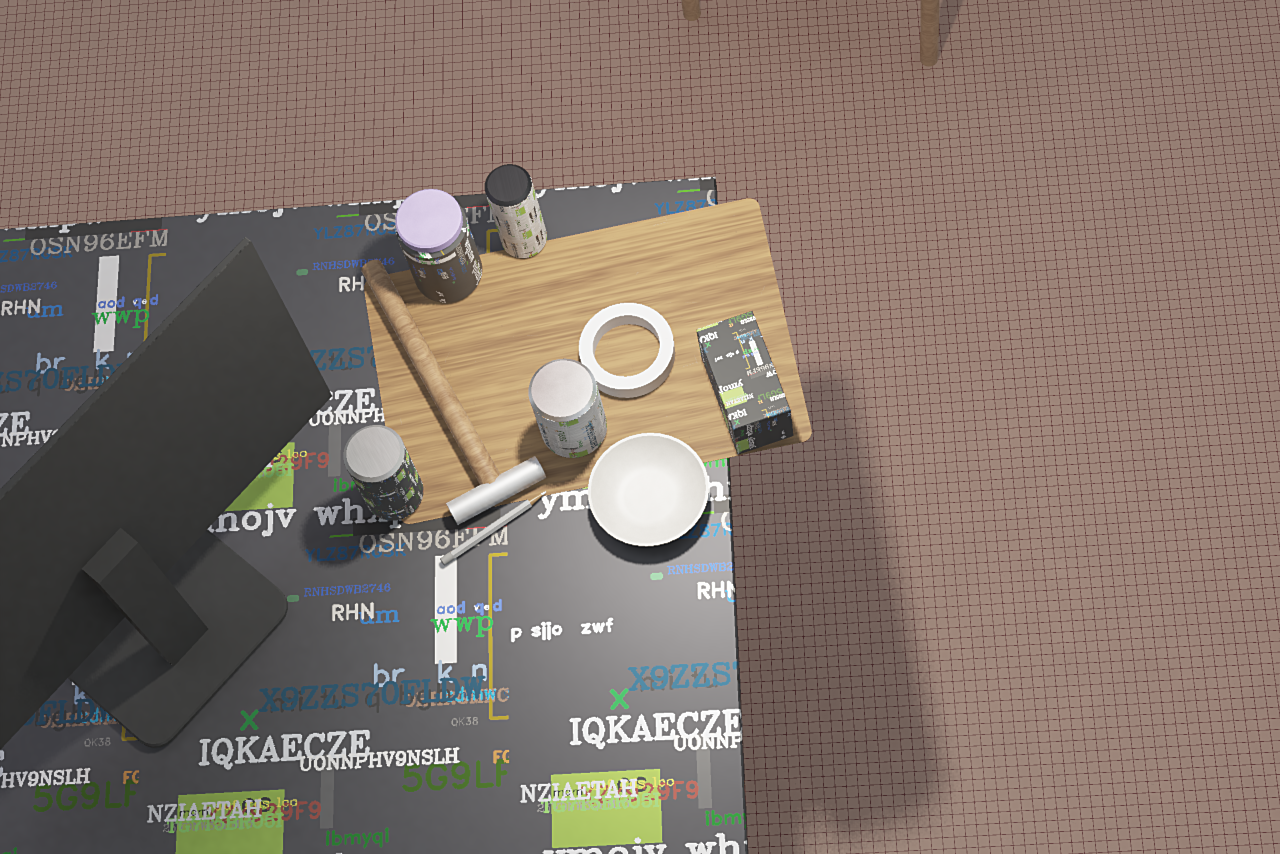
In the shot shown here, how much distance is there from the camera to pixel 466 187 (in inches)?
148.96

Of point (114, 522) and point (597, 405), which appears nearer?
point (114, 522)

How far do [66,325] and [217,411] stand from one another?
18.71 inches

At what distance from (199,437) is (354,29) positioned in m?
1.595

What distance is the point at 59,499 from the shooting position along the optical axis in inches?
91.00

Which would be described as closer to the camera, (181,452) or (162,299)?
(181,452)

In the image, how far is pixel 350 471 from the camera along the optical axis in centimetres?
261.0

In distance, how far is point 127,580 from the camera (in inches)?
96.74

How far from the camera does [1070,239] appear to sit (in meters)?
3.649

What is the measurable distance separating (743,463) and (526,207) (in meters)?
0.929

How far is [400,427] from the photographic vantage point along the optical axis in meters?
2.756

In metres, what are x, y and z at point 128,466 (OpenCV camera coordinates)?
(-0.494, 0.038, 2.378)

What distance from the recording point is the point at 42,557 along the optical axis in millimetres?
2351

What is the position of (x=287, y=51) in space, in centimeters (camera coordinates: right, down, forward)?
(-56.0, -59.7, 391.3)

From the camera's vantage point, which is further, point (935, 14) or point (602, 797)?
point (935, 14)

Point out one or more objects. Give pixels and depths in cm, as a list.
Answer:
- monitor [149,509]: 246.4 cm

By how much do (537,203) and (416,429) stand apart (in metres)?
0.287

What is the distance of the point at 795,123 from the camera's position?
12.373 ft
